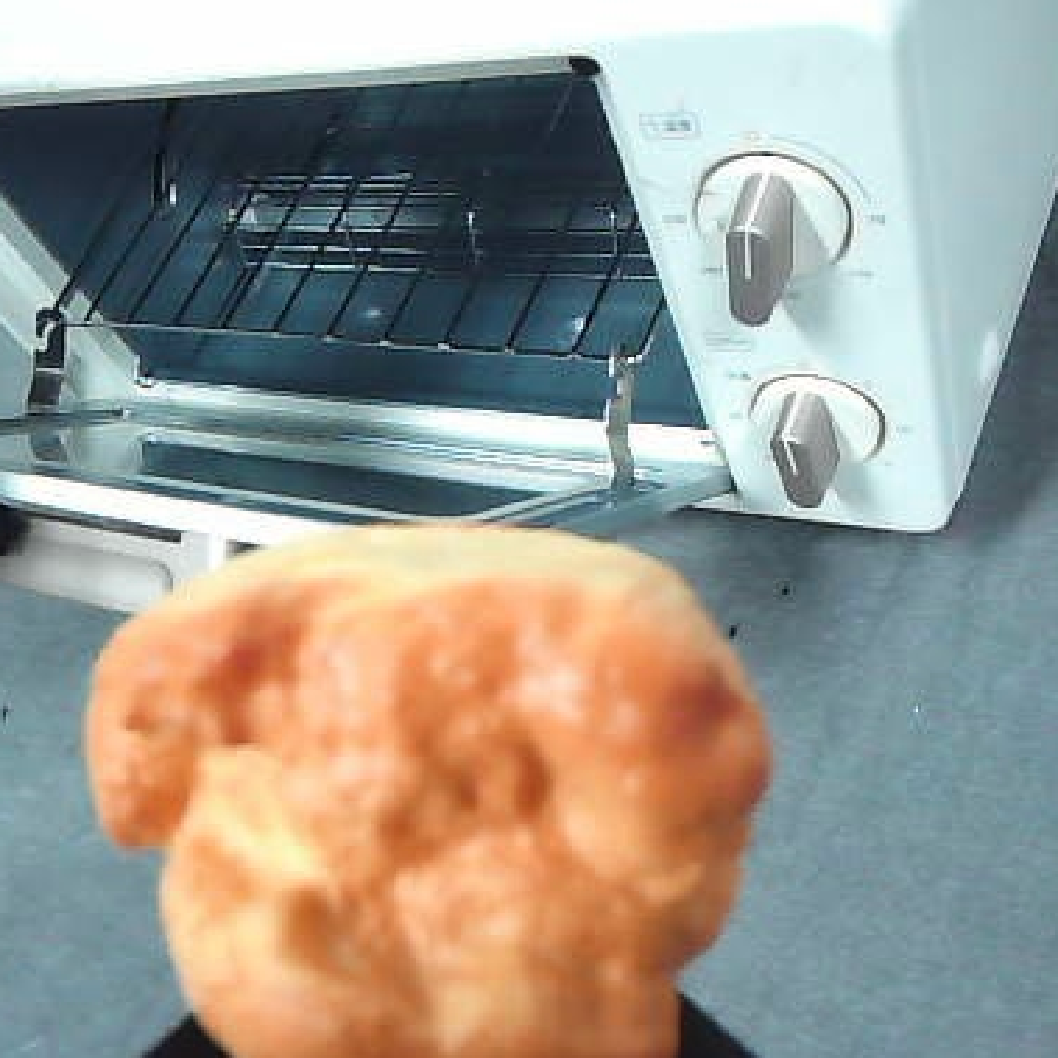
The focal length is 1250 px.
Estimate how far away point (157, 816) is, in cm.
8.8
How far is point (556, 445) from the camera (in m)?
0.425
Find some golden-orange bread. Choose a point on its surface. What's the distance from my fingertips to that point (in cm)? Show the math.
Where the fingertips would meet: at (448, 965), depth ≈ 12.3 cm
Golden-orange bread: at (445, 766), depth ≈ 8.1 cm
Ahead = object depth - fingertip depth = 8.1 - 12.3 = -4.2 cm
Right of the fingertips ≈ -0.1 cm
Down from the fingertips ≈ -2.3 cm
Distance = sqrt(ahead^2 + right^2 + down^2) = sqrt((-4.2)^2 + (-0.1)^2 + (-2.3)^2) = 4.8 cm
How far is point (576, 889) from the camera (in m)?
0.082
